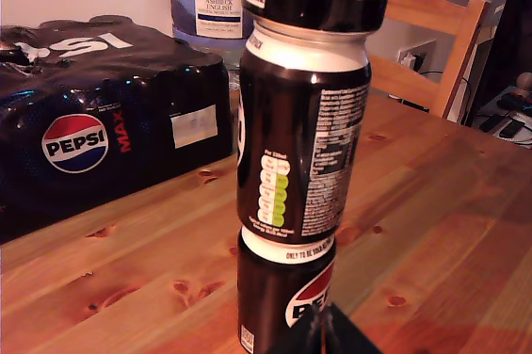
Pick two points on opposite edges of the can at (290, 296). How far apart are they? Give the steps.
Actual size: about 5.8 cm
Endpoints: (238, 291), (325, 300)
Size in the image = sqrt((325 - 238)^2 + (300 - 291)^2) = 87 px
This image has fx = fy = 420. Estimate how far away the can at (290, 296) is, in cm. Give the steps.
Depth = focal length * actual size / size in the image = 420 * 5.8 / 87 = 28.0 cm
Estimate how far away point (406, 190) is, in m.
0.531
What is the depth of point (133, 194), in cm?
46.9
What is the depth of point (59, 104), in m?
0.381
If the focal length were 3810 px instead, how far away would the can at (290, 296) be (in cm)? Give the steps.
Depth = focal length * actual size / size in the image = 3810 * 5.8 / 87 = 254.0 cm
